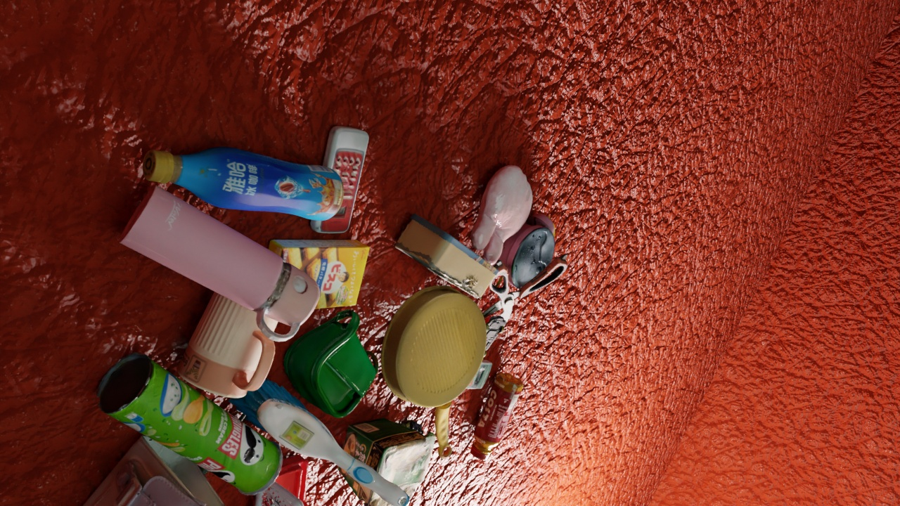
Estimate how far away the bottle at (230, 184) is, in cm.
68.9
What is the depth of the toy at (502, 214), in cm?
104.5
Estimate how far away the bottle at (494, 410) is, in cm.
128.7
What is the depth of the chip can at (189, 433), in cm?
74.6
